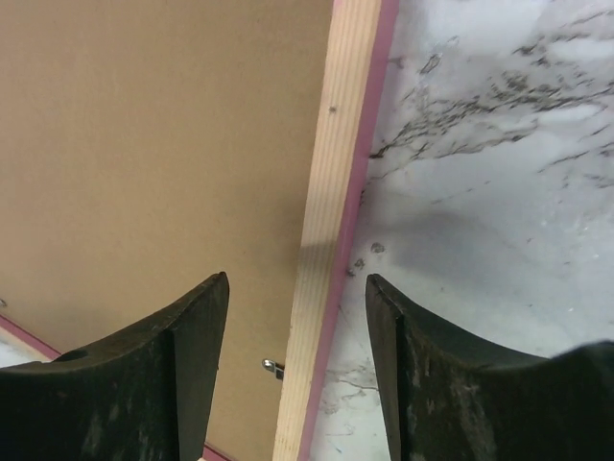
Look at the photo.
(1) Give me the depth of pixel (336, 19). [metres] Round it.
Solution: Depth: 0.12 m.
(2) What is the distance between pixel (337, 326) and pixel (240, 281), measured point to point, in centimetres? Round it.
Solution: roughly 5 cm
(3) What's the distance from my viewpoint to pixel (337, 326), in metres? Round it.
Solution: Estimated at 0.19 m.
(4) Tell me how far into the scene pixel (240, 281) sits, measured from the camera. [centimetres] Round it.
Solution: Approximately 19 cm.
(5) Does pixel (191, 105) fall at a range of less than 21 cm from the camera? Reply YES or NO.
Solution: YES
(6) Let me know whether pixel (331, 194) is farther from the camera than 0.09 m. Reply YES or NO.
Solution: YES
